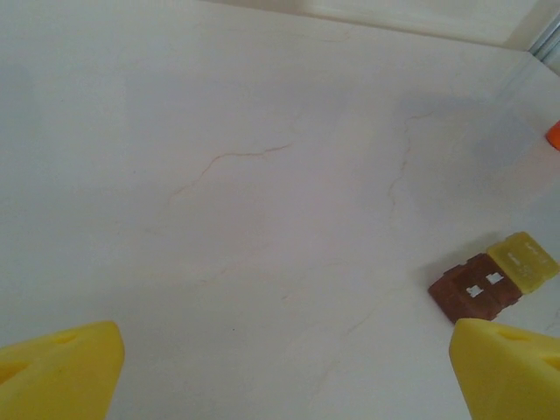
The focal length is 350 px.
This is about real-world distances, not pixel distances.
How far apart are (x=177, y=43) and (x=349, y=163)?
0.753 ft

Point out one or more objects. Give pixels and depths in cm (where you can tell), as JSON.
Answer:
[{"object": "orange bottle", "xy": [554, 134]}, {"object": "containers", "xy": [494, 281], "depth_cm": 24.4}]

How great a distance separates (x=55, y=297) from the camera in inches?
7.27

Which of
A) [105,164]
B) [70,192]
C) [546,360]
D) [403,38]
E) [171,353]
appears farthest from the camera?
[403,38]

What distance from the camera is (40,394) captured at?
0.07m

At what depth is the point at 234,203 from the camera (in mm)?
257

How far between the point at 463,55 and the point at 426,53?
0.09 meters

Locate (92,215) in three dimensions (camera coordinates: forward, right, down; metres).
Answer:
(0.220, -0.121, 0.004)

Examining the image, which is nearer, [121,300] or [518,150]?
[121,300]

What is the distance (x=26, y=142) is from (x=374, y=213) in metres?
0.27

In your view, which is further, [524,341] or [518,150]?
[518,150]

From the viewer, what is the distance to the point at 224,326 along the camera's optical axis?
199mm

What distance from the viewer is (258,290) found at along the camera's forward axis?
21.9 cm

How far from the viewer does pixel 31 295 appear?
0.18 metres

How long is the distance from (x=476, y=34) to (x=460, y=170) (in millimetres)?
446

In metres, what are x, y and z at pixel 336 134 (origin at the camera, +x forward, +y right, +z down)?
(0.345, 0.056, -0.075)

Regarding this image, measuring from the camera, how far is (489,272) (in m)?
0.25

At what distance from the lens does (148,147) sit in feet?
0.88
